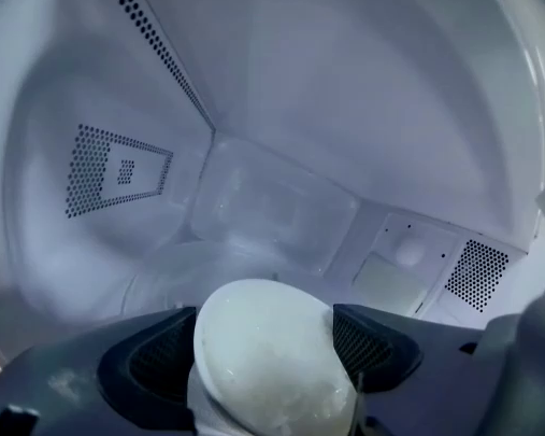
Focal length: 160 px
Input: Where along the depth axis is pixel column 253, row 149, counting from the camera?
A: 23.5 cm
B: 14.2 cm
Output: A
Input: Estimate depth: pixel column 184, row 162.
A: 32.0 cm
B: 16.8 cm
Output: B
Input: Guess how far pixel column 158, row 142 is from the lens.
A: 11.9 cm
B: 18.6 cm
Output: A
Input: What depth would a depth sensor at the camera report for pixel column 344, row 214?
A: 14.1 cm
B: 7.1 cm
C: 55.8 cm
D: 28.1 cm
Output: D
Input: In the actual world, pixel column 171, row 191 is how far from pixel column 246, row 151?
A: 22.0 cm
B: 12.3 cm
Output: B
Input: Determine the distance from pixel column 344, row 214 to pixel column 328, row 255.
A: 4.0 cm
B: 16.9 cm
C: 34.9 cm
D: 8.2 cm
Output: D
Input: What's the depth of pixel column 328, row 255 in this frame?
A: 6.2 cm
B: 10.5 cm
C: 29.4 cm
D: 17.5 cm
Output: C
